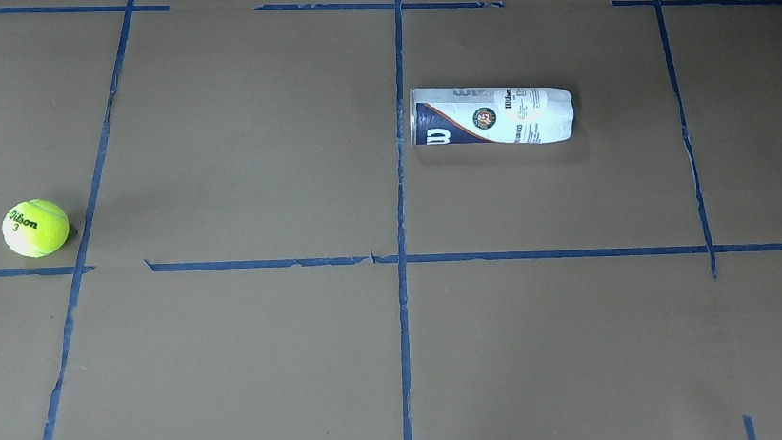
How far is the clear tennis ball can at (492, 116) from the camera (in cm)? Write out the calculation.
Endpoints: (410, 116), (574, 116)
Physical span ≈ 21.5 cm
Span in pixels = 574 − 410 = 164 px
Focal length ≈ 660 px
Depth = focal length × physical span / span in pixels = 660 × 21.5 / 164 = 86.5 cm
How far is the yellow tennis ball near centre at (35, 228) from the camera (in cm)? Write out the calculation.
Endpoints: (35, 200), (35, 257)
Physical span ≈ 6.9 cm
Span in pixels = 257 − 200 = 57 px
Depth = focal length × physical span / span in pixels = 660 × 6.9 / 57 = 79.9 cm
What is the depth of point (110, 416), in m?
0.746
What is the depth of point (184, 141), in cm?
88.4
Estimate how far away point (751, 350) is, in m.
0.808
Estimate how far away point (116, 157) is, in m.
0.876
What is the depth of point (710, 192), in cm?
89.0
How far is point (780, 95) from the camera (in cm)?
96.0
